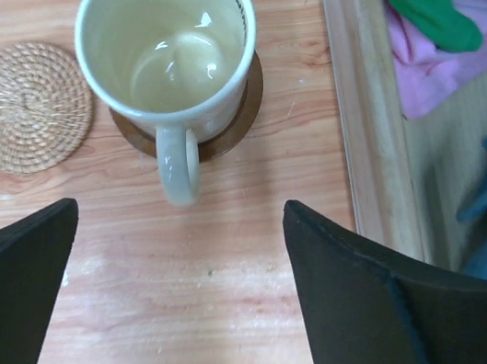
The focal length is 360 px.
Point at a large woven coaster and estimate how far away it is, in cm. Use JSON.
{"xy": [29, 99], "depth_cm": 26.1}
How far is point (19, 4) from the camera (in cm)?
27.2
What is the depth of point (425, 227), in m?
0.235
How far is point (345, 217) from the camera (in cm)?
24.5
